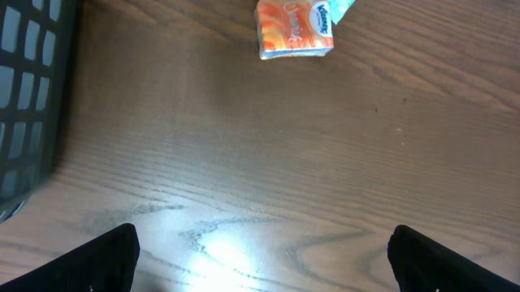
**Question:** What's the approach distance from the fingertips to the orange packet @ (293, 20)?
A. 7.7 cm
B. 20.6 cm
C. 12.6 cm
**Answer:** B.

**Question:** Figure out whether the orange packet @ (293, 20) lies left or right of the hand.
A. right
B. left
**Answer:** A.

